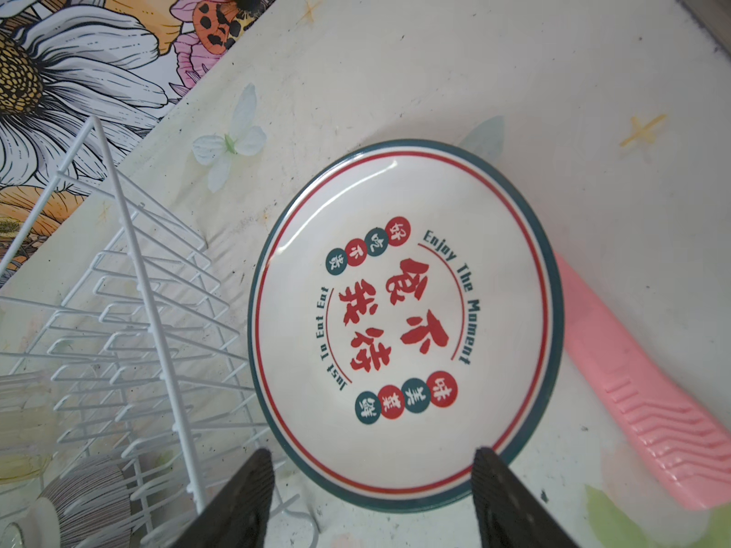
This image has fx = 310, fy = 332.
Question: Looking at this photo, is the pink plastic strip located at (654, 403) or the point at (378, 205) farther from where the picture was taken?
Answer: the point at (378, 205)

Question: Say which is more distant from the camera: the point at (685, 492) or the point at (387, 524).
Answer: the point at (387, 524)

Question: Please give distance of the point at (599, 103) from the pink plastic strip located at (654, 403). Round it.
Answer: 16 centimeters

Question: So how far away from us is the point at (599, 103) in this picture? Round it.
Answer: 18 centimeters

Question: So how far is the point at (730, 151) from the point at (378, 205)? Round it.
Answer: 18 centimeters

Question: Say the depth of the point at (730, 151). Round it.
Answer: 15 centimeters

Question: please estimate depth for the point at (331, 474)
Round it.
Answer: 18 centimeters

Question: Along the viewing direction, how far away is the point at (512, 138)? Round it.
Answer: 20 centimeters

